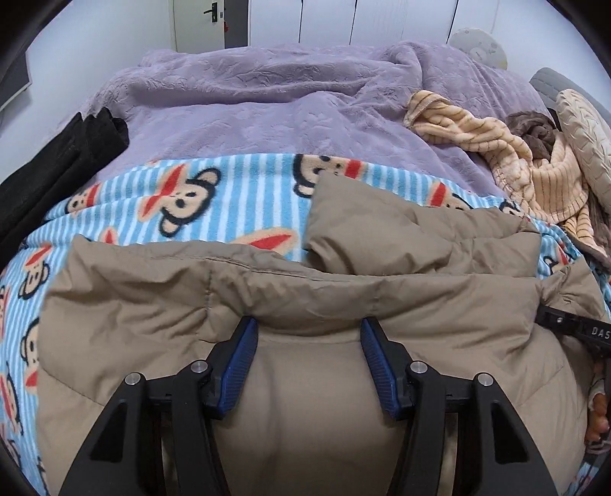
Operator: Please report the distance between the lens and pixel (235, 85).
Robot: The depth of pixel (235, 85) is 32.1 cm.
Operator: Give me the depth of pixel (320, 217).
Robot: The z-distance from the camera to pixel (320, 217) is 13.9 cm.
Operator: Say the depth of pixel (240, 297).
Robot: The image puts pixel (240, 297) at a depth of 11.0 cm.
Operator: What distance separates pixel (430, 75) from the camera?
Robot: In this image, the depth of pixel (430, 75) is roughly 33.8 cm.
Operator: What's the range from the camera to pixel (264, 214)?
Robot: Looking through the camera, pixel (264, 214) is about 18.8 cm away.
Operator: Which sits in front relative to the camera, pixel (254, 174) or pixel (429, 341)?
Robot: Between pixel (254, 174) and pixel (429, 341), the one closer to the camera is pixel (429, 341).
